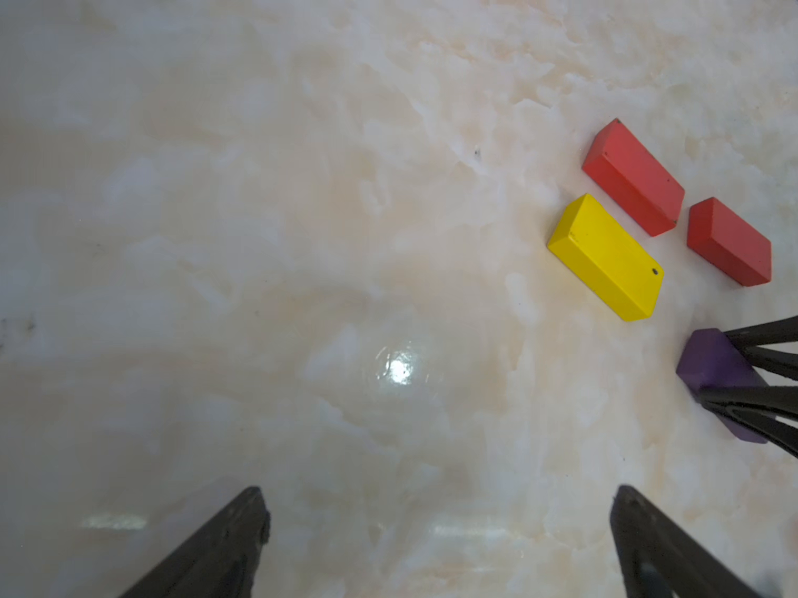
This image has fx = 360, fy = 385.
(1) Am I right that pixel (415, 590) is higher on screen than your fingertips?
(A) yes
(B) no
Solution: B
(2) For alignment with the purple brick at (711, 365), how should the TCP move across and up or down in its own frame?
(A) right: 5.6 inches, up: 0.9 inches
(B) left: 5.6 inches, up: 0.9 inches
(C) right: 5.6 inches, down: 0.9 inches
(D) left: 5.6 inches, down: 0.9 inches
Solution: C
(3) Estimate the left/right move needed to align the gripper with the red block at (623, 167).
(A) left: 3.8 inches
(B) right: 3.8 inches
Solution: B
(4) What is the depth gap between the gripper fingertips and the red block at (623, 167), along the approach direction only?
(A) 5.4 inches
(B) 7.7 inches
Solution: A
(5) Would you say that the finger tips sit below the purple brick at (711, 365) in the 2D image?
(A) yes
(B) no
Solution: A
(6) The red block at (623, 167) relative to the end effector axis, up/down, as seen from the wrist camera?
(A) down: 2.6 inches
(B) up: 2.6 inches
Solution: B
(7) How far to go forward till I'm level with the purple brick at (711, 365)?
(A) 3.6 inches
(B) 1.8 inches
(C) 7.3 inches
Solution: A
